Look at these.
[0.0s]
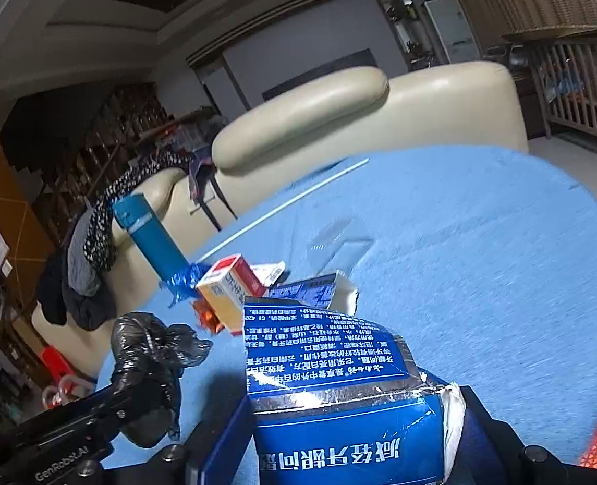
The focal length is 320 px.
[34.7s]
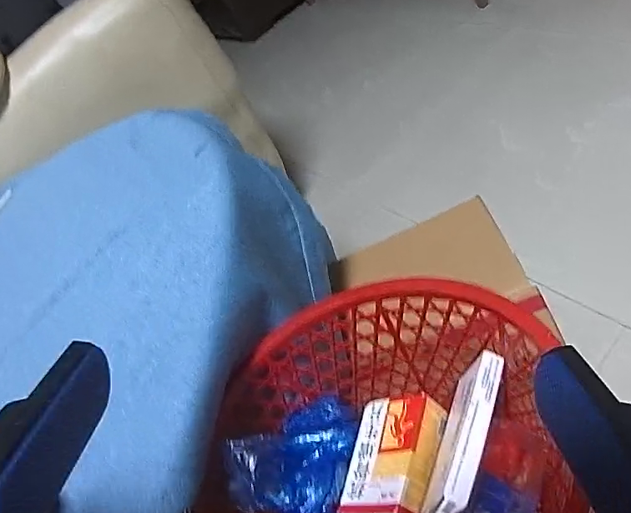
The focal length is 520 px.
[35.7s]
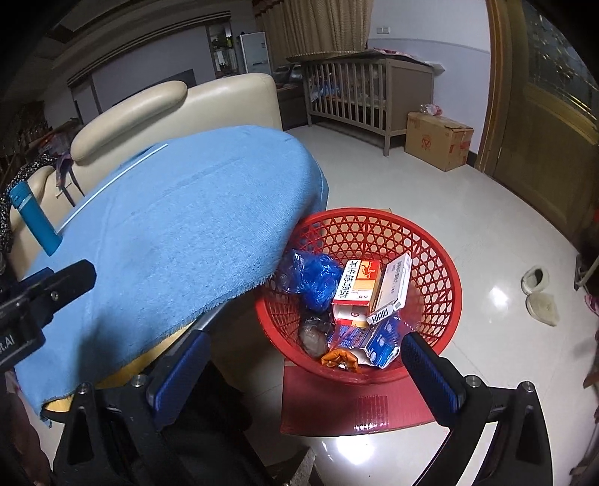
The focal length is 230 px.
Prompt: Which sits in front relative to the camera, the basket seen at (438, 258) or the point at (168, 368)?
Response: The point at (168, 368)

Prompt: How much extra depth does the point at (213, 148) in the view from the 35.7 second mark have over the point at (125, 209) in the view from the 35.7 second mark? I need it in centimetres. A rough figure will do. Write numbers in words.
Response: Thirteen centimetres

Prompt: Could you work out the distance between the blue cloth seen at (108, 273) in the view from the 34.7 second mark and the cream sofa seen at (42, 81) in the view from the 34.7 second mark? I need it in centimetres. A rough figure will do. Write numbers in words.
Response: Fifty-eight centimetres

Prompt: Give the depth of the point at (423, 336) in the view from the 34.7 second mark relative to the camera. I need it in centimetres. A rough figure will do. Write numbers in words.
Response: Thirty-four centimetres

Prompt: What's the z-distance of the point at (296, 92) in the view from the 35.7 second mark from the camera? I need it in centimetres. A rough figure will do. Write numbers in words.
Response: Two hundred thirteen centimetres

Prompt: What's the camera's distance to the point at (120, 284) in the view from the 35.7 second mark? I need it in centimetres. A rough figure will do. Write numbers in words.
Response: Twenty-two centimetres

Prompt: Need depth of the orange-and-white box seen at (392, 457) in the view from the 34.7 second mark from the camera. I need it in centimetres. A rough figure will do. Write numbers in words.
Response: Twenty-nine centimetres

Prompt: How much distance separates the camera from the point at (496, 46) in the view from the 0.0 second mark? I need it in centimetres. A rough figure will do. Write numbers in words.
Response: Two hundred seventy-seven centimetres

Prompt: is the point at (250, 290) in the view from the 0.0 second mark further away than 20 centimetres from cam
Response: Yes

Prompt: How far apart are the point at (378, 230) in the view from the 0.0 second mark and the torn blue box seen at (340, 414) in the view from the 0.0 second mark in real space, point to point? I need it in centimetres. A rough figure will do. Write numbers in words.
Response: Thirty-six centimetres

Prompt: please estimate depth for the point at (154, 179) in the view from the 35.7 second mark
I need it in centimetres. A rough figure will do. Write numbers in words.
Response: Forty-two centimetres

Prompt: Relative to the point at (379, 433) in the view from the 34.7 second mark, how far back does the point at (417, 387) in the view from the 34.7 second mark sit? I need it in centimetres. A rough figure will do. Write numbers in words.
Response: Seven centimetres

